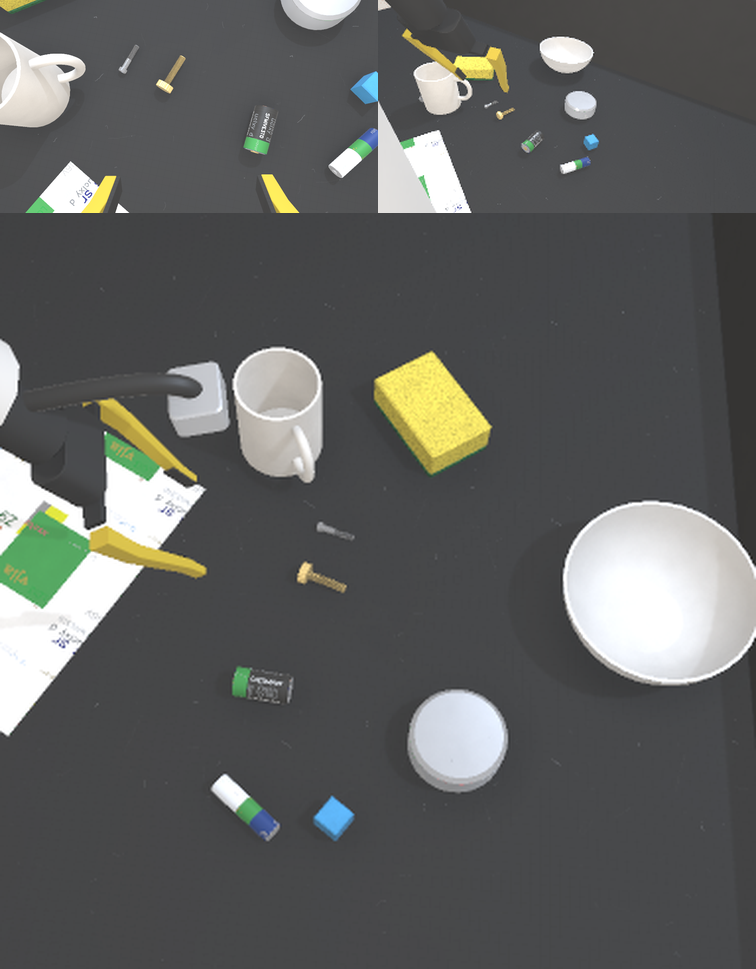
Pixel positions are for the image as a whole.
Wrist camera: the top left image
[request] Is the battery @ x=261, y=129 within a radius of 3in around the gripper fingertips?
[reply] No
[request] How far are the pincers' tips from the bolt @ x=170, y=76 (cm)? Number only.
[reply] 18.9
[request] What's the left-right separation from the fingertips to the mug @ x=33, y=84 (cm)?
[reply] left: 14.0
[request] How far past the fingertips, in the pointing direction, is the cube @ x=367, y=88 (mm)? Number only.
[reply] 168
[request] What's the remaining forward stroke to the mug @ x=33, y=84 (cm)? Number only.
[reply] 12.1
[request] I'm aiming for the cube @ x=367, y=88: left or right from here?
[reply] right
